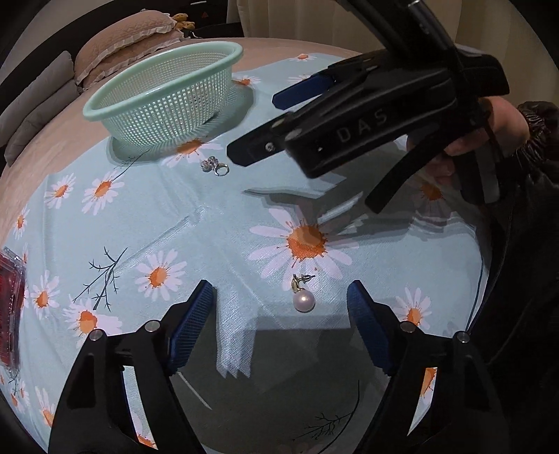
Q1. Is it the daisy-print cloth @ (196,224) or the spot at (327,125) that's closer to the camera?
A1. the spot at (327,125)

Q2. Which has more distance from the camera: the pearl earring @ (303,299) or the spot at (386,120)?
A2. the pearl earring @ (303,299)

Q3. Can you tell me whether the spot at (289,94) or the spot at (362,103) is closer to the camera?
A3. the spot at (362,103)

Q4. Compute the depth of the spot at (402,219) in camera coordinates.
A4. 14.5 cm

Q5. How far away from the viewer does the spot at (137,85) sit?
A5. 22.5 cm

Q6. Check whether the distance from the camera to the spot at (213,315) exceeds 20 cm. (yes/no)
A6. no

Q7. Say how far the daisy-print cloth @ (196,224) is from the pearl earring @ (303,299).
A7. 9.1 cm

